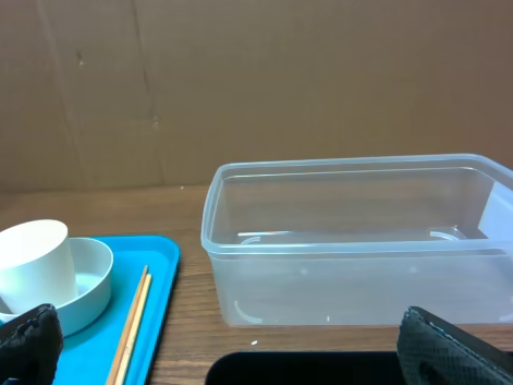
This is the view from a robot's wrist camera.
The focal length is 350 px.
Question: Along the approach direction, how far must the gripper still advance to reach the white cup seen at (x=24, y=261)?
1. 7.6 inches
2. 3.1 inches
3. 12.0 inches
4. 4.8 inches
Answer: 1

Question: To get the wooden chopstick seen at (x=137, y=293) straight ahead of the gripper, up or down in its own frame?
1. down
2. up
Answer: 1

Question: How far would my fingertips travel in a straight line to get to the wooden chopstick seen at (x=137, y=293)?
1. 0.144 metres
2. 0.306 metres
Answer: 2

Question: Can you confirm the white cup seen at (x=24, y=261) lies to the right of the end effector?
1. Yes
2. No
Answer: 2

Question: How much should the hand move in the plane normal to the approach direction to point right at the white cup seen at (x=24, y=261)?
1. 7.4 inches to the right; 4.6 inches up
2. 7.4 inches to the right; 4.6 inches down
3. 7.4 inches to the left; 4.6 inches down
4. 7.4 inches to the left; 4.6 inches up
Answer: 3

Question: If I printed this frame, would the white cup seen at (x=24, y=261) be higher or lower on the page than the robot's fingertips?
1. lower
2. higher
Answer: 2

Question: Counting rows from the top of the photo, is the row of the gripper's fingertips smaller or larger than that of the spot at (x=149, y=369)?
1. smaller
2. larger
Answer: 1

